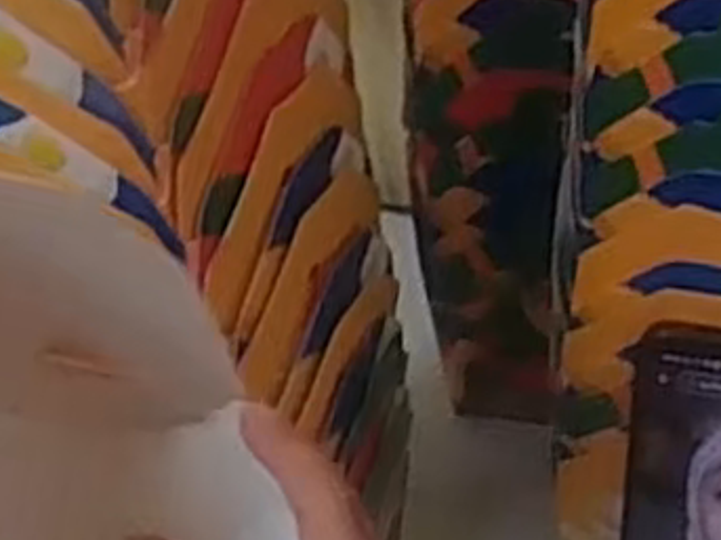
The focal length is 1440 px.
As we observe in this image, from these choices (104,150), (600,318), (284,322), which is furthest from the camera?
(600,318)

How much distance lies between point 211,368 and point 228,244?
0.271 ft

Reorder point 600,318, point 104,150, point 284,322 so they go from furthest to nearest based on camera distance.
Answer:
point 600,318
point 284,322
point 104,150

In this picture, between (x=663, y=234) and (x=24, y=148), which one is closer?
(x=24, y=148)

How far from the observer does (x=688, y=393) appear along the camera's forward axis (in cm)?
44.0

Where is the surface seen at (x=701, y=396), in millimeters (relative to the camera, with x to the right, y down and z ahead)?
(106, 39, 439)

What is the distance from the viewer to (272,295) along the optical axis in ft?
1.32

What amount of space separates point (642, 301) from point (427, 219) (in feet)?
0.56

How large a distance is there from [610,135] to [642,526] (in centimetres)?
13.1

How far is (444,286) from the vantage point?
0.61 m

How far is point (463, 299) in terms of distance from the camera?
0.61 m

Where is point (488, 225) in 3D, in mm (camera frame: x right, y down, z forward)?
(52, -18, 579)

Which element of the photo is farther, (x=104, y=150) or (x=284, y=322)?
(x=284, y=322)

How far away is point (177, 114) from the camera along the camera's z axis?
0.36 meters

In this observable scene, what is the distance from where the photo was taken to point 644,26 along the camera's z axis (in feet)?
1.32

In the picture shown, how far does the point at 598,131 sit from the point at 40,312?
190 mm

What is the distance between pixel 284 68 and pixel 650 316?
0.14 meters

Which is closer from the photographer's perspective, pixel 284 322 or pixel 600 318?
pixel 284 322

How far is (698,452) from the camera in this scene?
1.466ft

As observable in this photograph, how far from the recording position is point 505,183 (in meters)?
0.57

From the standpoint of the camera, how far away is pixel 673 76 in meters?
0.41

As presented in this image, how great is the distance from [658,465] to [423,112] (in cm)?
19.1

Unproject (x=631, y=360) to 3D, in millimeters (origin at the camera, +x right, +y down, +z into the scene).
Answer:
(86, 29, 451)
